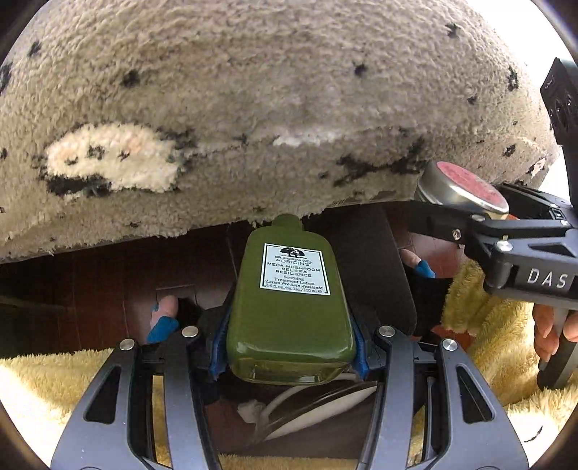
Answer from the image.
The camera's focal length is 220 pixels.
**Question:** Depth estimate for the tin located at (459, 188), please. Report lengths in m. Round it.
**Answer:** 0.09

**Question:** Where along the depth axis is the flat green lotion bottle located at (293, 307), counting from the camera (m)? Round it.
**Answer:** 0.08

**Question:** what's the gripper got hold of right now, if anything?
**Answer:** It's holding a green bottle with a white label.

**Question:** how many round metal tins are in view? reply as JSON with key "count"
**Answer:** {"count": 1}

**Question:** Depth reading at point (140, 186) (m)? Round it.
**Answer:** 0.11

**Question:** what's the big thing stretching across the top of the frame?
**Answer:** It's a fuzzy grey fabric, like a fleece blanket, with dark patches.

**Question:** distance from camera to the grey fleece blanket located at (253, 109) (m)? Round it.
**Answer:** 0.09

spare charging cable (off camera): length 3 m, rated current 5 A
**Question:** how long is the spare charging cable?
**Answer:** The spare charging cable is 3 m long.

